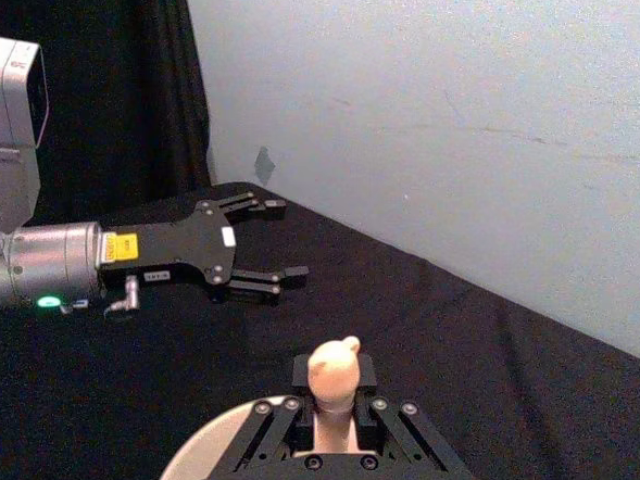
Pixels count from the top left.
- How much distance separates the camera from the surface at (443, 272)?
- 522 mm.
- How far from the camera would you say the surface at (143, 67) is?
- 843 mm.
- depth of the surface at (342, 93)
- 578 mm.
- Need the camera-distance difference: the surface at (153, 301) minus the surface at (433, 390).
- 129 mm.
